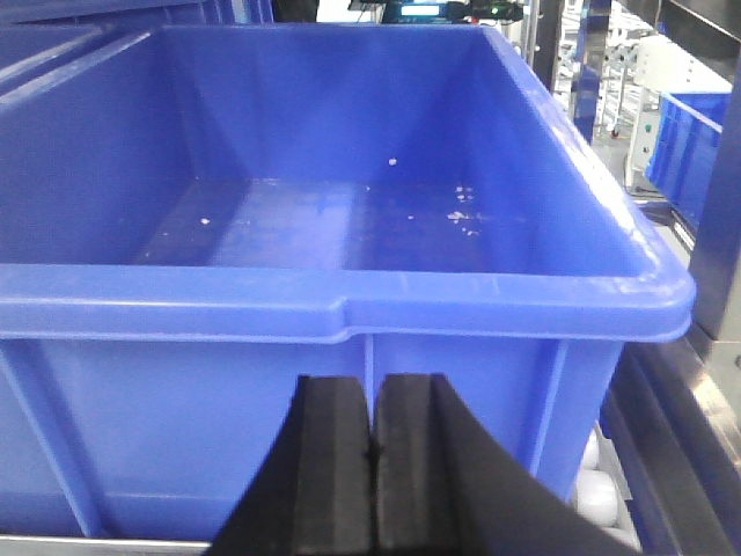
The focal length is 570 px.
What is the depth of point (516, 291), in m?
0.187
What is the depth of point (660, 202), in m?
1.045
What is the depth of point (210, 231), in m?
0.561
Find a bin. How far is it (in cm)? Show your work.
Location: (680, 168)
Edges: (672, 203), (696, 93)
Size in the image = √((696 - 672)² + (203 - 93)²) = 113 px
Actual size ≈ 19.0 cm
Depth = focal length · actual size / size in the image = 570 · 19.0 / 113 = 95.8 cm
